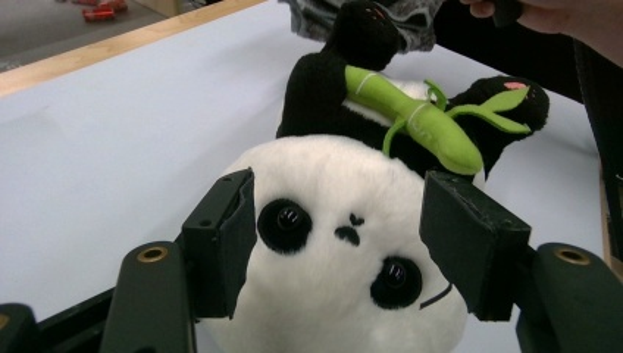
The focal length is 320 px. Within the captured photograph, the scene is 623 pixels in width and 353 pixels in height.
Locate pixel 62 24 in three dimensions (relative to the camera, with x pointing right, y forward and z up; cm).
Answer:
(-123.3, 156.5, 75.4)

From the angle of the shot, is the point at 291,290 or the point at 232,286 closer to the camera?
the point at 232,286

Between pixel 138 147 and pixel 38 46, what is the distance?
66.09 inches

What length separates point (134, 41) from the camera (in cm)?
40.1

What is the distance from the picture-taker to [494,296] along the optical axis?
2.79 inches

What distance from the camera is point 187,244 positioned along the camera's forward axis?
67 millimetres

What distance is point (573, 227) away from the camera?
0.291m

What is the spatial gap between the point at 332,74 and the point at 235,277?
0.405 ft

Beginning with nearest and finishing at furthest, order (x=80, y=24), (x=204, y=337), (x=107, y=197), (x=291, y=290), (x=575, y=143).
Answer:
(x=291, y=290) → (x=204, y=337) → (x=107, y=197) → (x=575, y=143) → (x=80, y=24)

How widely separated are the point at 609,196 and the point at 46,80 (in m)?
0.593

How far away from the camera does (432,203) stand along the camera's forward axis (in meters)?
0.093

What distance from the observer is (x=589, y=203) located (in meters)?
0.316

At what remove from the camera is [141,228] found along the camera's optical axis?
0.218 m

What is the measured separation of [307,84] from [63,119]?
232 mm

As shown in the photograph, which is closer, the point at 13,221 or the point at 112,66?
the point at 13,221

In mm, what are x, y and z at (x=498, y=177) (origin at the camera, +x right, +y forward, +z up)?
(188, 319, 0)

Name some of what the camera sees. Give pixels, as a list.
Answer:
- green bamboo sprig [410,122]

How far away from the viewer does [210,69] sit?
35.3 centimetres
